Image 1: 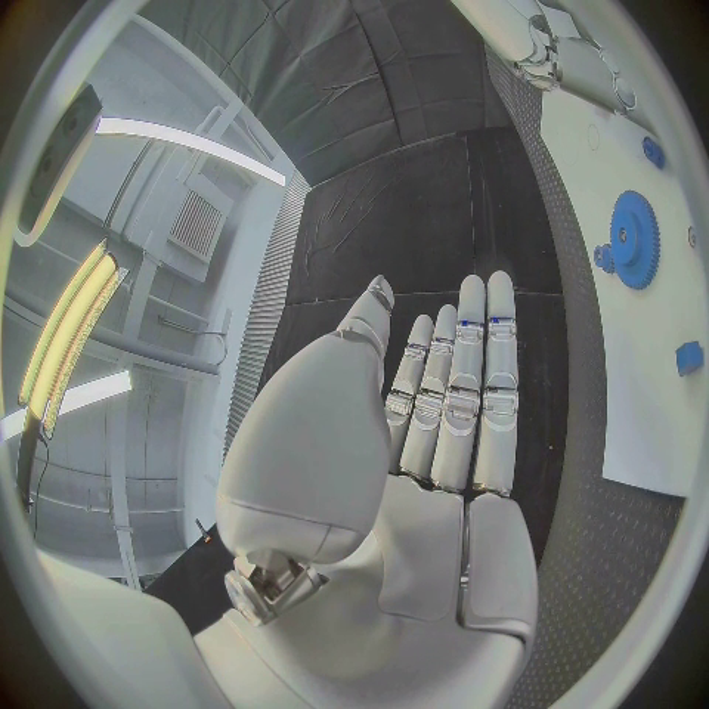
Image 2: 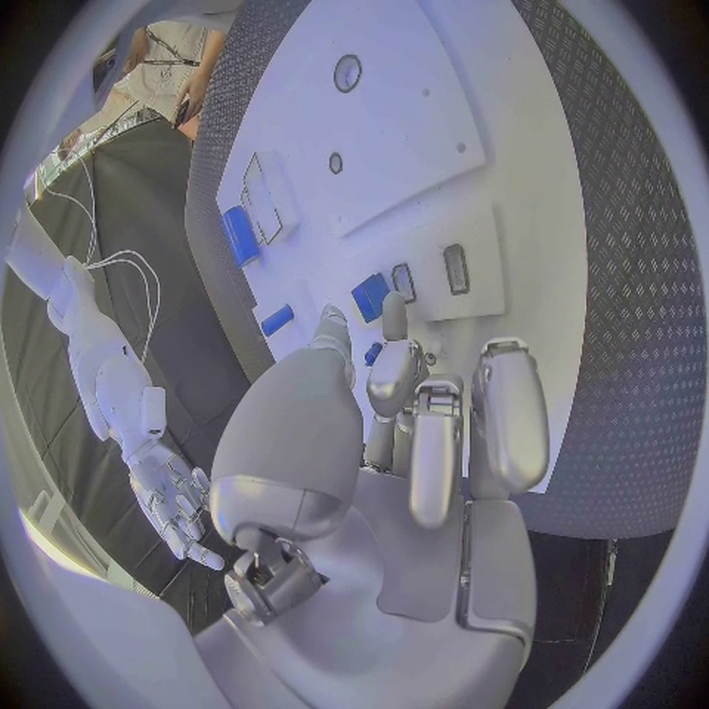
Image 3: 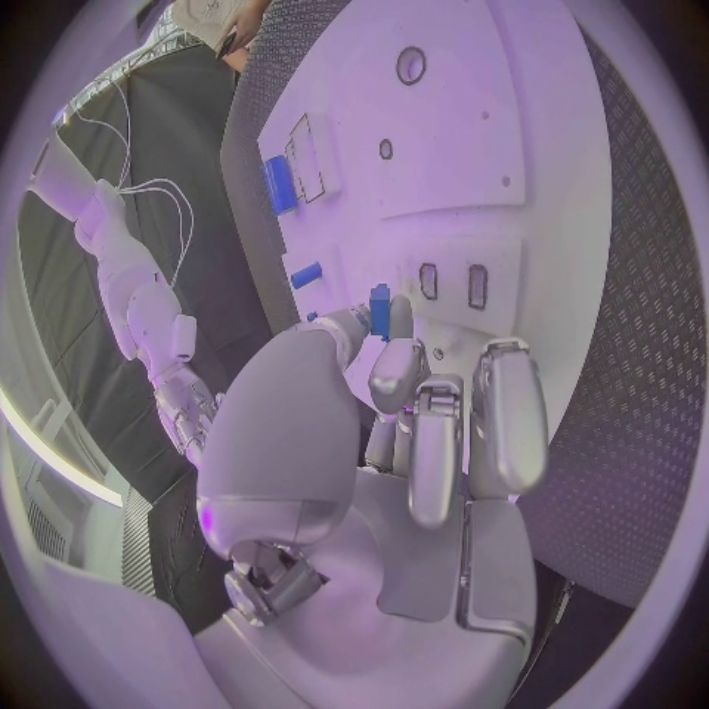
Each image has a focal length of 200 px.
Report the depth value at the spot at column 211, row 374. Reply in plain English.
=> Measured from the camera, the spot at column 211, row 374 is 97.6 cm away.
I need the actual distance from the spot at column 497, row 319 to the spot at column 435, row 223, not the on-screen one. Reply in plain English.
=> A string stretched from the spot at column 497, row 319 to the spot at column 435, row 223 would measure 6.5 cm.
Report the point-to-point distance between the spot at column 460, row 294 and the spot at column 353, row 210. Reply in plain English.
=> The spot at column 353, row 210 lies at a distance from the spot at column 460, row 294 of about 11.2 cm.
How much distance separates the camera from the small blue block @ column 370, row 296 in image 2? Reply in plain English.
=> Relative to the camera, the small blue block @ column 370, row 296 in image 2 sits at a depth of 12.9 cm.
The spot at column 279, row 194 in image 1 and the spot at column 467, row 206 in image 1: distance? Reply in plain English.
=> Between the spot at column 279, row 194 in image 1 and the spot at column 467, row 206 in image 1, the distance is 166.1 cm.
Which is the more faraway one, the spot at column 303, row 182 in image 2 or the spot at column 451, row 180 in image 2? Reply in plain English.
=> Comparing how far the spot at column 303, row 182 in image 2 and the spot at column 451, row 180 in image 2 are from the camera, the farther is the spot at column 303, row 182 in image 2.
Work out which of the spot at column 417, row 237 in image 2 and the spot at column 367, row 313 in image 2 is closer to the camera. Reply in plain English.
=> Between the spot at column 417, row 237 in image 2 and the spot at column 367, row 313 in image 2, the one closer to the camera is the spot at column 417, row 237 in image 2.
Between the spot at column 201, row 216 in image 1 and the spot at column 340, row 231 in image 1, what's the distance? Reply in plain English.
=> Straight-line distance, the spot at column 201, row 216 in image 1 to the spot at column 340, row 231 in image 1: 153.1 cm.
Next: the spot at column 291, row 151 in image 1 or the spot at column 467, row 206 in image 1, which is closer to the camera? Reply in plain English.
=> Between the spot at column 291, row 151 in image 1 and the spot at column 467, row 206 in image 1, the lens is nearest to the spot at column 467, row 206 in image 1.
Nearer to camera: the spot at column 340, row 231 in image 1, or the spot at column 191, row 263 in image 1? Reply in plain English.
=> Of the spot at column 191, row 263 in image 1 and the spot at column 340, row 231 in image 1, the one nearer the lens is the spot at column 340, row 231 in image 1.
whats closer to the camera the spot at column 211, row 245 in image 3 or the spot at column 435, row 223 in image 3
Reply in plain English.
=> Out of the spot at column 211, row 245 in image 3 and the spot at column 435, row 223 in image 3, closest to the camera is the spot at column 435, row 223 in image 3.
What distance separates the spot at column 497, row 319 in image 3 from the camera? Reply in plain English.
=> The z-distance from the camera to the spot at column 497, row 319 in image 3 is 10.8 cm.
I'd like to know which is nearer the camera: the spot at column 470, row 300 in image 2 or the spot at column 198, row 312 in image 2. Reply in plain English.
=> Between the spot at column 470, row 300 in image 2 and the spot at column 198, row 312 in image 2, the one more in the foreground is the spot at column 470, row 300 in image 2.
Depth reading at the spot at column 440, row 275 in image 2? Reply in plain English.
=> The distance between the lens and the spot at column 440, row 275 in image 2 is 11.1 cm.
